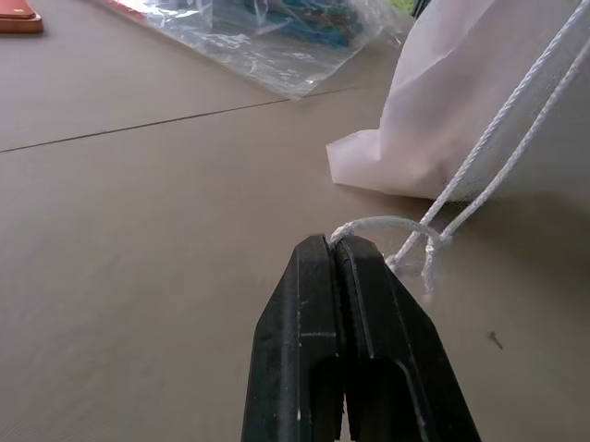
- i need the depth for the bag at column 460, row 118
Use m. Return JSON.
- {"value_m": 0.203}
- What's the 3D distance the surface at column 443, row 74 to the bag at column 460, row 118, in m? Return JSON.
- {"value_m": 0.027}
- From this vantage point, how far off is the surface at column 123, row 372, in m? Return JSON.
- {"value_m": 0.114}
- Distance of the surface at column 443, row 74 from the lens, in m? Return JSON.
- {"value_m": 0.192}
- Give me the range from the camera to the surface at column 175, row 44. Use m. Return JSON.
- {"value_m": 0.296}
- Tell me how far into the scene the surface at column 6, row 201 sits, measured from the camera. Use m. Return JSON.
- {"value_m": 0.146}
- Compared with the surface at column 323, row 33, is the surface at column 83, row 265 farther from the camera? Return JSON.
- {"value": false}
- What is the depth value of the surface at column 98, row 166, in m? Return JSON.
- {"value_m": 0.174}
